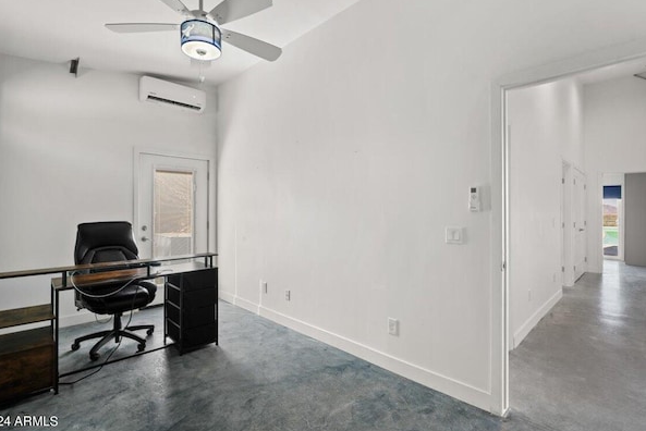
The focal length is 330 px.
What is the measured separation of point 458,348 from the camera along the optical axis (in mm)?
2274

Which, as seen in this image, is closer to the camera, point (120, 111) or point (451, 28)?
point (451, 28)

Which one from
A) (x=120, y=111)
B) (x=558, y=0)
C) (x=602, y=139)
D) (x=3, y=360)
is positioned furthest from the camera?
(x=602, y=139)

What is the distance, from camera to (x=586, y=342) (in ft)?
10.5

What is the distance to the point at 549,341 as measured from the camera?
3.23 m

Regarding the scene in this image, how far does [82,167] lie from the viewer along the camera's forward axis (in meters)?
3.84

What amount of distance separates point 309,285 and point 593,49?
9.14 feet

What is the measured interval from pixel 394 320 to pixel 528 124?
2515 mm

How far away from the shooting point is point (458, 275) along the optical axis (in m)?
2.27

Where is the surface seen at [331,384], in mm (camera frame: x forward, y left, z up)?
(2445, -63, -1224)

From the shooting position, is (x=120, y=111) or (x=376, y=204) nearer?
(x=376, y=204)

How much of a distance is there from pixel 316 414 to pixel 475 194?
1712mm

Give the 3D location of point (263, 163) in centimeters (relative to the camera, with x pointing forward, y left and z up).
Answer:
(402, 72, 62)

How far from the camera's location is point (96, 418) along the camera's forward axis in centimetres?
208

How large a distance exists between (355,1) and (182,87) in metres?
2.59

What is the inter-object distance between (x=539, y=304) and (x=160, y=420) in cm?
397

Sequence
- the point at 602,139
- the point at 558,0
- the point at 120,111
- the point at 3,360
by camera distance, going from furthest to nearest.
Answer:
the point at 602,139 > the point at 120,111 > the point at 3,360 > the point at 558,0

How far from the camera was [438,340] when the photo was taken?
7.80ft

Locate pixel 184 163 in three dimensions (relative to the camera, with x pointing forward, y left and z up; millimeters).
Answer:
(4668, 1923, 723)

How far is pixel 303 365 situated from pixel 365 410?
2.49 ft

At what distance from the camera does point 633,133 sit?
20.5 ft

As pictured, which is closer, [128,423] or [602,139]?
[128,423]

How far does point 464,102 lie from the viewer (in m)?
2.23
